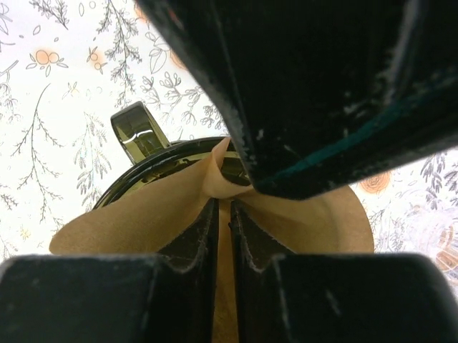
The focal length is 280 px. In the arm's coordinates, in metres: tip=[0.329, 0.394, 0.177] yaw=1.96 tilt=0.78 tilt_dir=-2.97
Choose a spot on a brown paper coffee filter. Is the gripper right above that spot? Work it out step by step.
Brown paper coffee filter: pixel (320, 226)
Spot straight below the gripper: (193, 170)
Offset right in the image ≈ 0.031 m
Offset up in the image ≈ 0.000 m
Image right, in the arm's axes = (cos(yaw), sin(yaw)) = (cos(1.96), sin(1.96)) = (-0.379, 0.925)
Image up, in the arm's axes = (-sin(yaw), cos(yaw)) = (-0.925, -0.379)
Move = offset right × image right + offset up × image up = 0.031 × (-0.379, 0.925) + 0.000 × (-0.925, -0.379) = (-0.012, 0.029) m
Target = tip + move = (0.329, 0.394) + (-0.012, 0.029) = (0.317, 0.423) m
Length of the move = √((-0.012)² + 0.029²) = 0.031 m
Lined up (within 0.02 m)? 0.031 ≥ 0.02, so no
